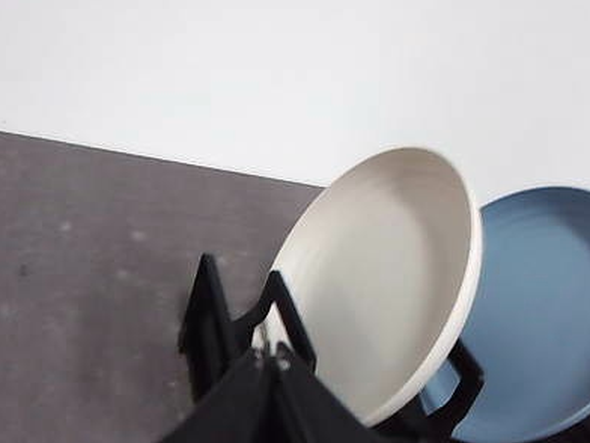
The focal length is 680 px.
i need the depth for the blue plate seen at column 562, row 309 47.8 centimetres.
Measure the gap from the fingertips to the matte cream yellow plate seen at column 387, row 271. 34.2 centimetres.
side-to-side offset of the blue plate seen at column 562, row 309 from fingertips 20.3 centimetres right.
